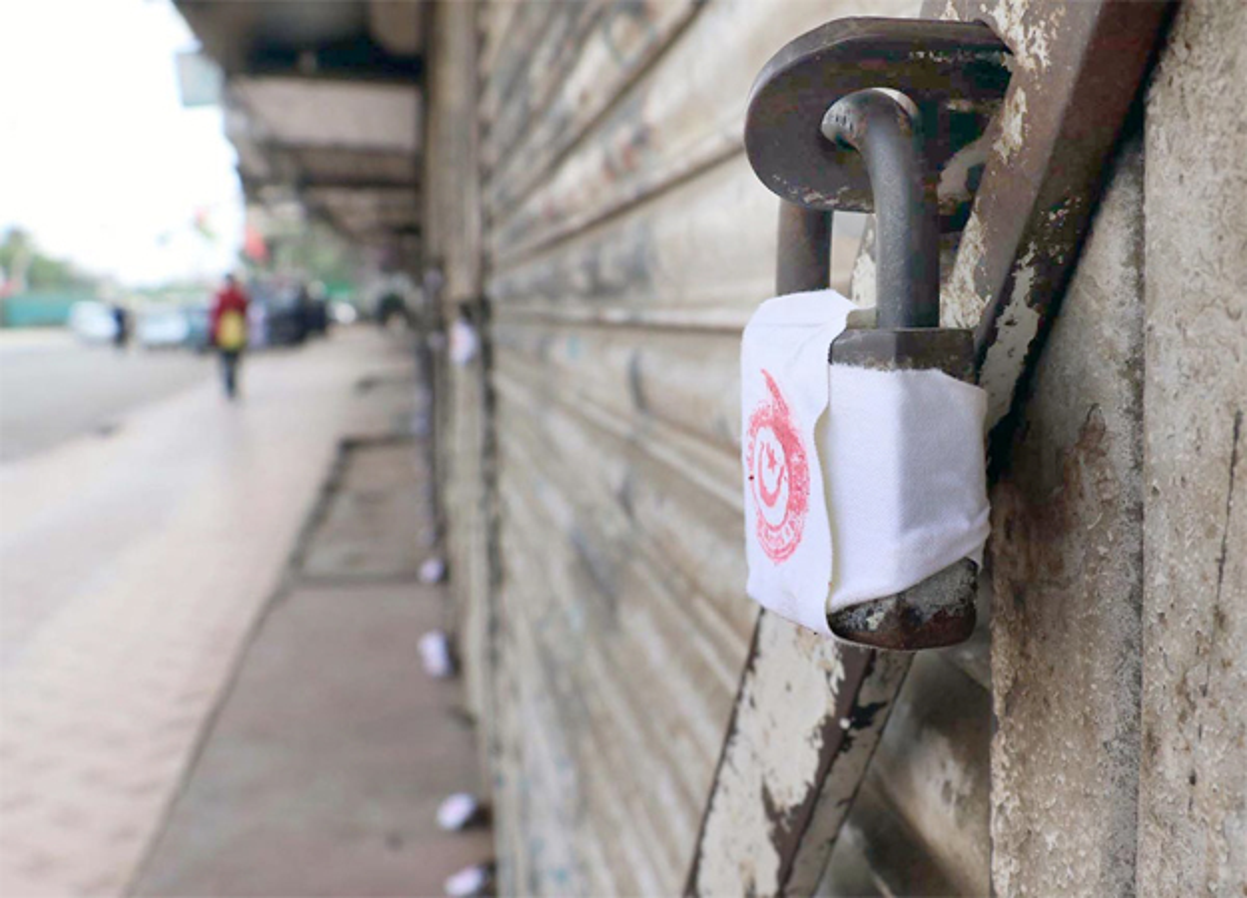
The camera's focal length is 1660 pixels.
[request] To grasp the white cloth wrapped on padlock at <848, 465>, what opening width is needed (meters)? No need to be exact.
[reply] ~0.06m
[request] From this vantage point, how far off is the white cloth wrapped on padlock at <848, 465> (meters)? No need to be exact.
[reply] ~0.29m
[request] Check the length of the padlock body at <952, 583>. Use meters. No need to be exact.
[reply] ~0.06m
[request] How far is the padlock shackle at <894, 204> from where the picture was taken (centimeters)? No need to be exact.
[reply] ~29cm
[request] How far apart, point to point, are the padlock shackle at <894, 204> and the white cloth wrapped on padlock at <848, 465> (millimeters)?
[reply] ~46mm
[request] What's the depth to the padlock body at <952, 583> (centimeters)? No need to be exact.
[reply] ~29cm
